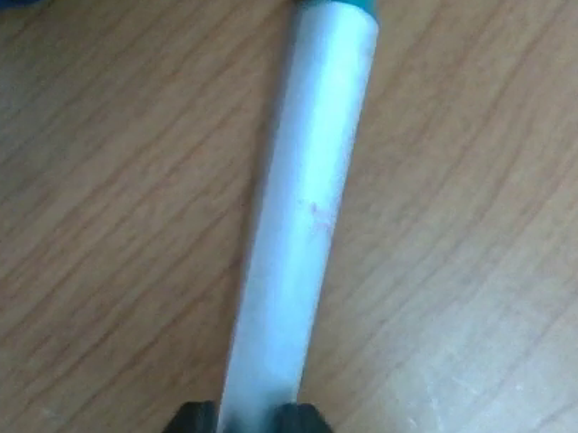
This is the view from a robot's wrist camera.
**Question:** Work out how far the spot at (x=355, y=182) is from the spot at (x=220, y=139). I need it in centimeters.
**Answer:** About 2.5 cm

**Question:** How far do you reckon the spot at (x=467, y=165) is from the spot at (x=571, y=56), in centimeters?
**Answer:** About 2.7 cm

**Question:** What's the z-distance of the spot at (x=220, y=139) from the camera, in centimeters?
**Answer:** About 10.0 cm

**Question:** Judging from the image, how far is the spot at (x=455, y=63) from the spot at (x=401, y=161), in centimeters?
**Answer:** About 2.0 cm

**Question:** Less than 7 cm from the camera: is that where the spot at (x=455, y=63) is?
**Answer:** No

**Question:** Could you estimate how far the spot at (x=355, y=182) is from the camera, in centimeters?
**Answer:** About 10.1 cm

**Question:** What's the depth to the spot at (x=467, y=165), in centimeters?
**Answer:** About 10.3 cm

